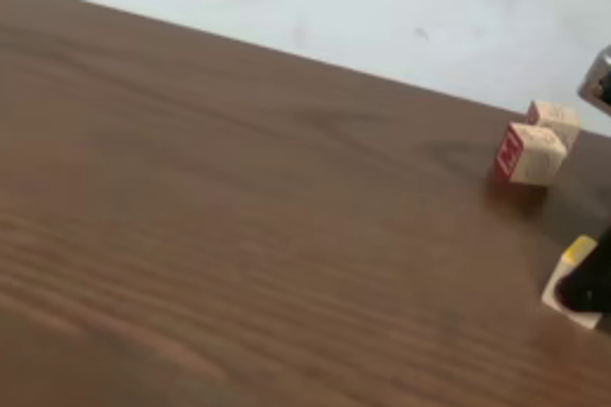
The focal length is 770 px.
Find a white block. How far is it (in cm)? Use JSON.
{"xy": [531, 152], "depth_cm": 49.6}
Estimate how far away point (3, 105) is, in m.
0.47
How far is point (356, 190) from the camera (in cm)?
46.8
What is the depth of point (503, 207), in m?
0.48
